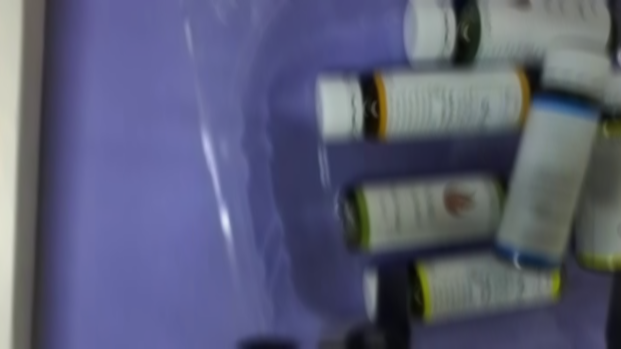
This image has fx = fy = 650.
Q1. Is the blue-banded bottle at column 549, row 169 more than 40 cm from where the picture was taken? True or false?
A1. false

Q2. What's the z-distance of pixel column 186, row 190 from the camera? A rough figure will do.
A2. ~25 cm

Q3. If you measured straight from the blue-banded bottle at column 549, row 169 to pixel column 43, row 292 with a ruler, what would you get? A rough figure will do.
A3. ~19 cm

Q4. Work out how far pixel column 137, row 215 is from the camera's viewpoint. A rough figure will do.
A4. ~25 cm

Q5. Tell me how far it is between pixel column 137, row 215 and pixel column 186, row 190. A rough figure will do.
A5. ~2 cm

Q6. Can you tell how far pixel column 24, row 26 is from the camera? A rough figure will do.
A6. ~22 cm

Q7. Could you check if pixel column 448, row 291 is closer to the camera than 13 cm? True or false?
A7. false

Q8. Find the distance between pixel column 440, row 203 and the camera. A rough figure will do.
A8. ~23 cm

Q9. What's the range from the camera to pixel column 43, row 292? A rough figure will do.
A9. ~25 cm

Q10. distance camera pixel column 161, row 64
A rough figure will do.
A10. ~24 cm

